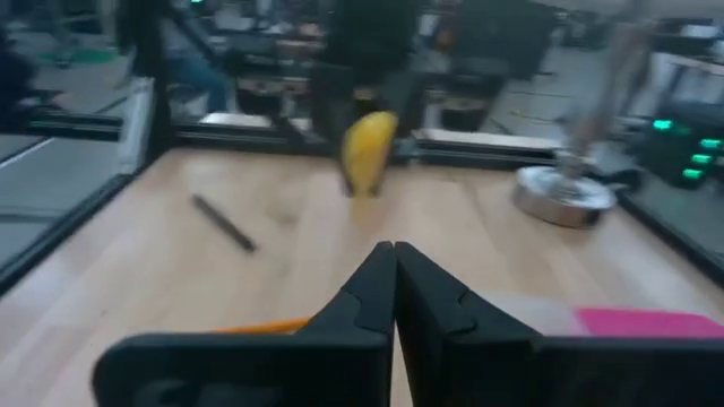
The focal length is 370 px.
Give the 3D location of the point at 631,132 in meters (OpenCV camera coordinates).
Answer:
(2.513, -0.648, 3.385)

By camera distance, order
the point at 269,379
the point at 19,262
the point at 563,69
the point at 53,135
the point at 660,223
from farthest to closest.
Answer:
the point at 563,69
the point at 53,135
the point at 660,223
the point at 19,262
the point at 269,379

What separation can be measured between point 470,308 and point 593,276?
42.1cm

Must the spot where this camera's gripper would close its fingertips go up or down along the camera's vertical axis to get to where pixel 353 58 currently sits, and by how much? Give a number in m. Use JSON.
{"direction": "up", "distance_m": 0.112}

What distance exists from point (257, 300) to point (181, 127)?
1.383 feet

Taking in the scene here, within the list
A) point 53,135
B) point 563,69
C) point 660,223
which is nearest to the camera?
point 660,223

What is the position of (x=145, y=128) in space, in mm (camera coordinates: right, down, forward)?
(-320, -109, 538)

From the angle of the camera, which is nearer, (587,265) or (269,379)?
(269,379)

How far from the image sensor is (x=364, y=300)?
71mm

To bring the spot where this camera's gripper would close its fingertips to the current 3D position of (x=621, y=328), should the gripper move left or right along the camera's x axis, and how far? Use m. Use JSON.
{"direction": "right", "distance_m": 0.217}

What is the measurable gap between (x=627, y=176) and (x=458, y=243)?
1.190ft

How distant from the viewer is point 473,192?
56.2 centimetres

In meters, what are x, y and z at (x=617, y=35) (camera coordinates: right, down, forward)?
(0.299, -0.195, 0.425)

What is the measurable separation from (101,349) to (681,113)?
374.4 cm

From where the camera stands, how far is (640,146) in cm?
310.7

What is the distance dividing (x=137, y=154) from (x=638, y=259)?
0.68 meters

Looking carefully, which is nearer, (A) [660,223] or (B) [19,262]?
(B) [19,262]

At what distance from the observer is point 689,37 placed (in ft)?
10.05

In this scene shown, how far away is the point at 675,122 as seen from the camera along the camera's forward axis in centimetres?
282.9

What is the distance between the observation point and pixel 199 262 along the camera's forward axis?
37.0cm

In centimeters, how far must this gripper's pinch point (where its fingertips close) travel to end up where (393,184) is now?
45.6

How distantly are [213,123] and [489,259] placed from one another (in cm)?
51.5

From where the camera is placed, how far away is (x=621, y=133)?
3.57 metres

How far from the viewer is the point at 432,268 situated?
0.09 m

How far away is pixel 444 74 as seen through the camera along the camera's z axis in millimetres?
247

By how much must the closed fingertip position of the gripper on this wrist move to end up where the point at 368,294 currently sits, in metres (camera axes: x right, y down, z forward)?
(-0.009, 0.000, -0.036)

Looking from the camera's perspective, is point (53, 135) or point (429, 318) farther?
point (53, 135)
